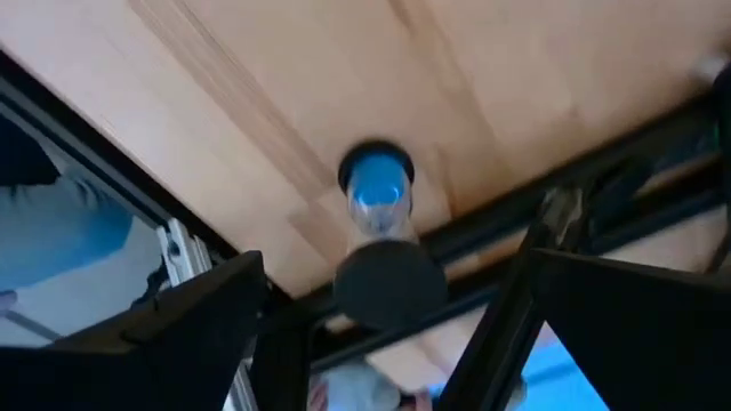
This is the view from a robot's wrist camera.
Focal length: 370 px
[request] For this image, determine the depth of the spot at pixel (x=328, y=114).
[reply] 20.9 centimeters.
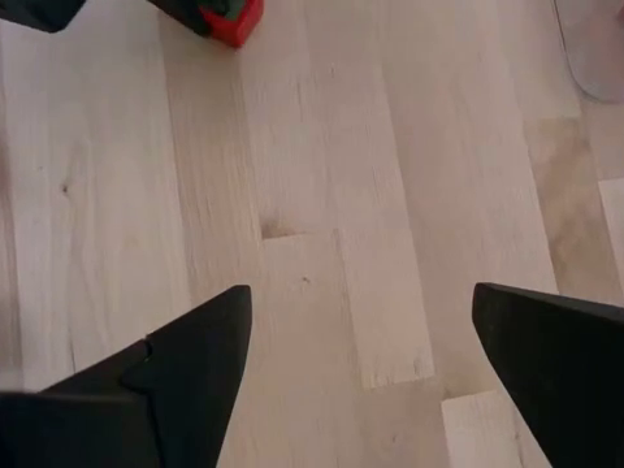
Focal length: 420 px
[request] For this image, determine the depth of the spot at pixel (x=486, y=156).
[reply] 28.2 centimeters.
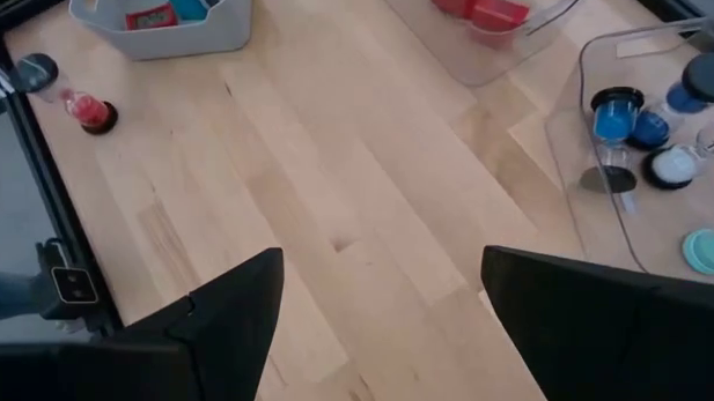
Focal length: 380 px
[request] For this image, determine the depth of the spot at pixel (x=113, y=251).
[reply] 42.7 centimeters.
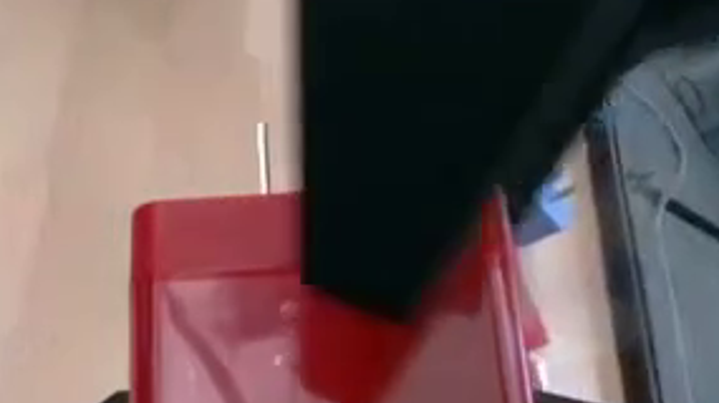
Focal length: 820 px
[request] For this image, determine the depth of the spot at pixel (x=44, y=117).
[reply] 34.4 centimeters.
